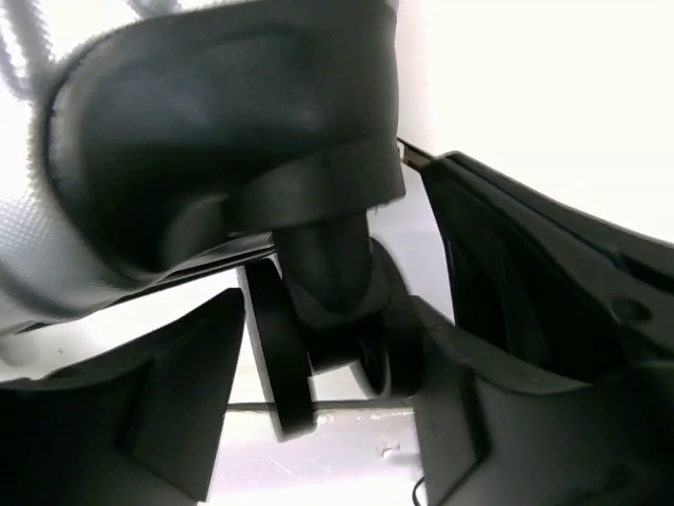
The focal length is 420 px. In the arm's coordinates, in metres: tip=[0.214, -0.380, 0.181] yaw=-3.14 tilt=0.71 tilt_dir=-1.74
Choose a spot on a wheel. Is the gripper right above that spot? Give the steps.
Wheel: at (316, 358)
Where the gripper would land: (320, 303)
Gap right in the picture: about -0.004 m
Gap up in the picture: about -0.007 m
Picture right, in the arm's axes = (cos(yaw), sin(yaw)) = (cos(-3.14), sin(-3.14)) = (-1.000, -0.002)
Picture up, in the arm's axes = (-sin(yaw), cos(yaw)) = (0.002, -1.000)
Move = gap right * picture right + gap up * picture up = -0.004 * (-1.000, -0.002) + (-0.007) * (0.002, -1.000) = (0.004, 0.007) m
Goal = tip + move = (0.214, -0.380) + (0.004, 0.007) = (0.218, -0.373) m
Distance to move = sqrt(0.004^2 + 0.007^2) = 0.008 m
Lined up (within 0.02 m)? 0.008 < 0.02, so yes
